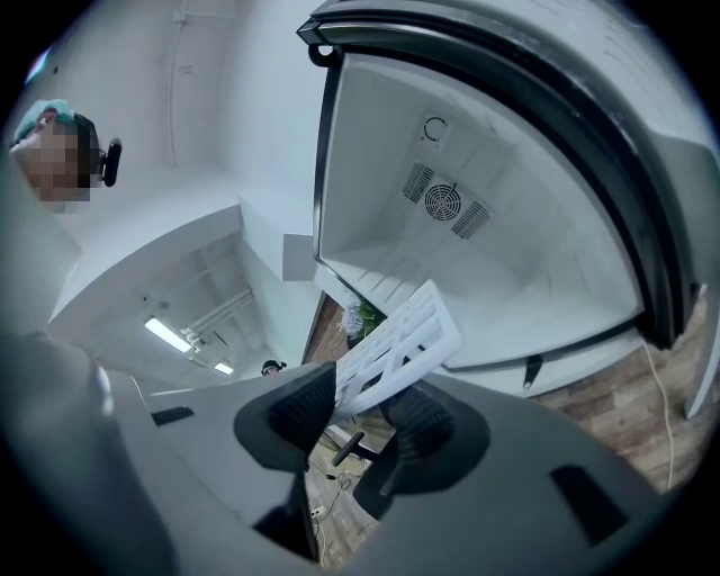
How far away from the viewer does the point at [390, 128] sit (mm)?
about 218mm

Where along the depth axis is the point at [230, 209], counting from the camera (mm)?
about 869mm

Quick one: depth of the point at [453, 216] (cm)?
about 33cm

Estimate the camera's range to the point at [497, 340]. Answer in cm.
about 26cm

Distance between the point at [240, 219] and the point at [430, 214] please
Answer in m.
about 1.19m

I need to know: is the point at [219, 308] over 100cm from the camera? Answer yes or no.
yes

